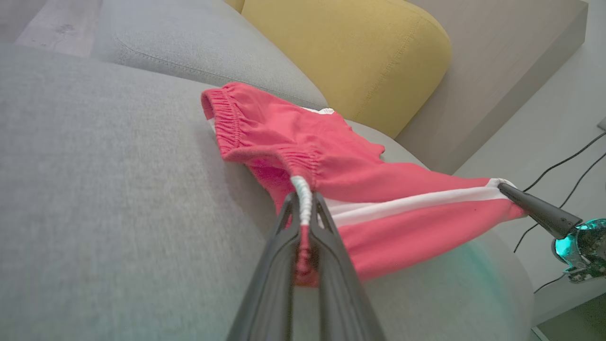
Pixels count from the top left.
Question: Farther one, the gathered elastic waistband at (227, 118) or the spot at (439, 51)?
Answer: the spot at (439, 51)

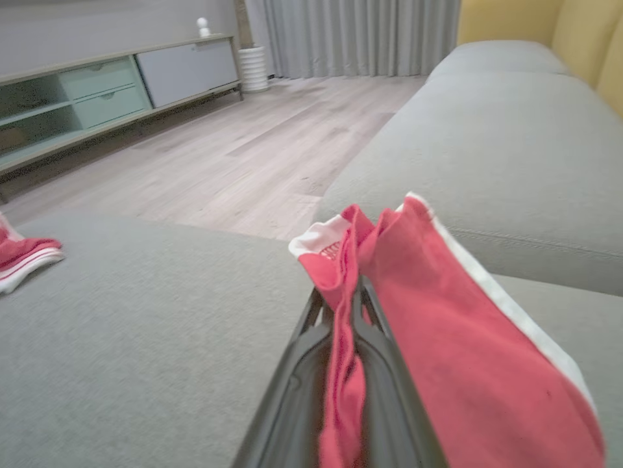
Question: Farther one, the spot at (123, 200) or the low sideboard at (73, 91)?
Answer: the low sideboard at (73, 91)

